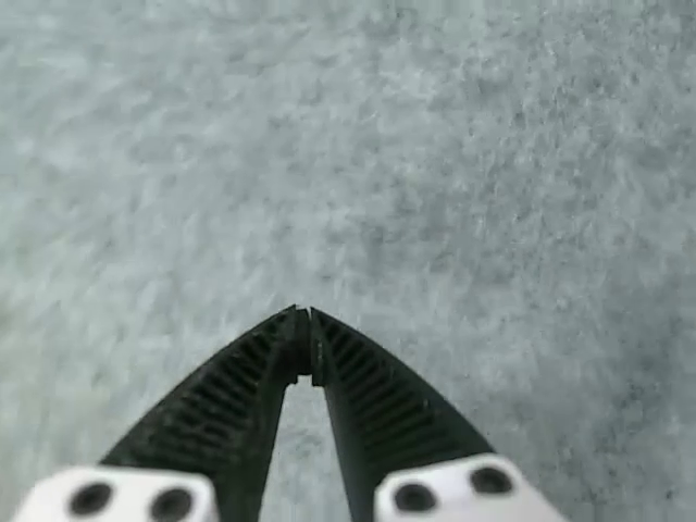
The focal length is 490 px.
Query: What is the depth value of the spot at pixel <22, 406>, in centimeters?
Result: roughly 16.1 cm
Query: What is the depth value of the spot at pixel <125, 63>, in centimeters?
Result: roughly 13.9 cm
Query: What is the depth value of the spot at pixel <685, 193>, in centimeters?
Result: roughly 14.1 cm
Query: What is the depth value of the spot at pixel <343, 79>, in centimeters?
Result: roughly 13.8 cm
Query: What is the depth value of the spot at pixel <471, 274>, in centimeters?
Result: roughly 14.8 cm
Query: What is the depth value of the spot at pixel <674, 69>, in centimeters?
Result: roughly 13.5 cm
